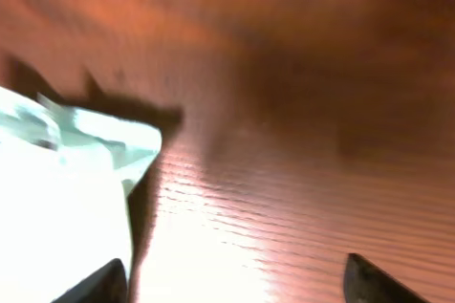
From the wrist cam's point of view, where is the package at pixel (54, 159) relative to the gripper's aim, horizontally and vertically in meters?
0.072 meters left and 0.023 meters up
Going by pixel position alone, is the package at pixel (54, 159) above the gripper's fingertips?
yes
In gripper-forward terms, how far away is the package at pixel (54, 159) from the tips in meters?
0.045 meters
